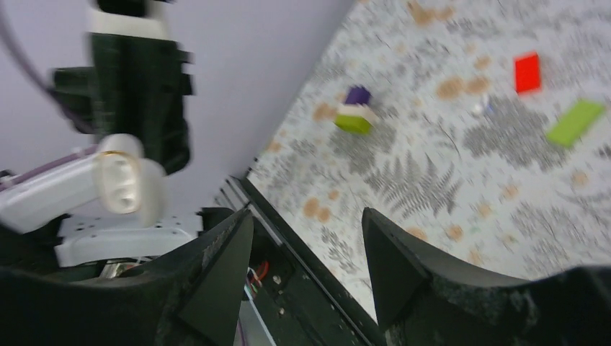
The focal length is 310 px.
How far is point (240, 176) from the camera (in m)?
0.885
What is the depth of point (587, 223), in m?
0.299
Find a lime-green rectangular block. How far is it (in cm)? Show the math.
Location: (586, 111)
Edge pixels: (566, 113), (585, 131)
Span in the image = √((585 − 566)² + (131 − 113)²) = 26 px
Real span ≈ 2.7 cm
Distance = focal length × real span / span in the image = 310 × 2.7 / 26 = 32.2 cm
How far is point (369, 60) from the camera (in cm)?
62.7
